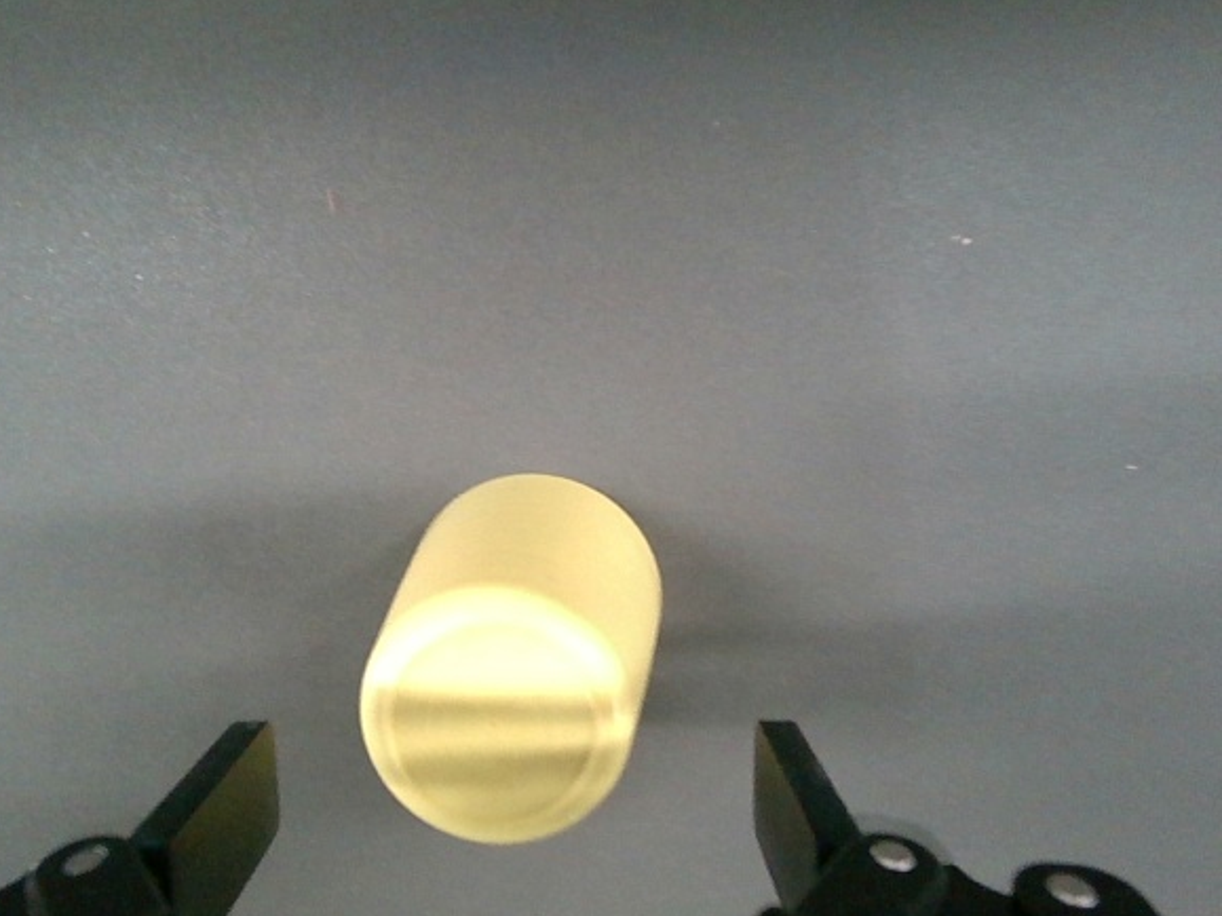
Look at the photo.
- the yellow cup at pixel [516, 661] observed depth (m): 0.160
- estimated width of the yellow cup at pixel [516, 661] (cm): 5.8
